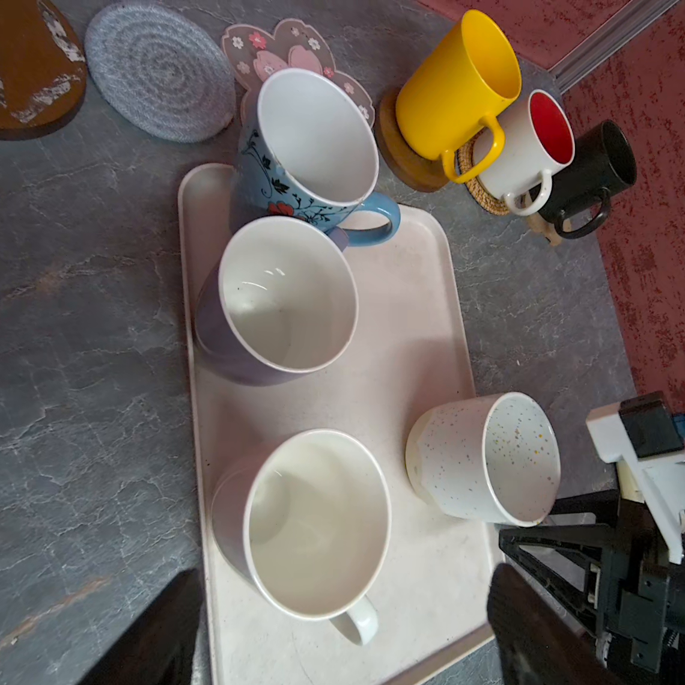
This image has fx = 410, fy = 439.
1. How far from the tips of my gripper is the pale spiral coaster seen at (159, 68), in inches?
Close to 14.0 inches.
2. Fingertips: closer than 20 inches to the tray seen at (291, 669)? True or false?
True
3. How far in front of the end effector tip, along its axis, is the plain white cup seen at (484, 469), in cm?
Estimated 15.9 centimetres.
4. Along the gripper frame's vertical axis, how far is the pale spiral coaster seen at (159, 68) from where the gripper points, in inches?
The gripper should go 5.2 inches up.
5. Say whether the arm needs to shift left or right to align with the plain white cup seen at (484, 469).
Right.
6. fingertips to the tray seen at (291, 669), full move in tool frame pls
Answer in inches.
You'd move 1.4 inches left, 8.3 inches down and 3.6 inches forward.
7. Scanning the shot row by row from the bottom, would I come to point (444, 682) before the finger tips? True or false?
True.
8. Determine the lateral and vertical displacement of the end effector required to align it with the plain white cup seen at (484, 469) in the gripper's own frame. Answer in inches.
It's 3.8 inches right and 4.2 inches down.
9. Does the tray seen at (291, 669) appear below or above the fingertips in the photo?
In the photo, the tray seen at (291, 669) is below the fingertips.
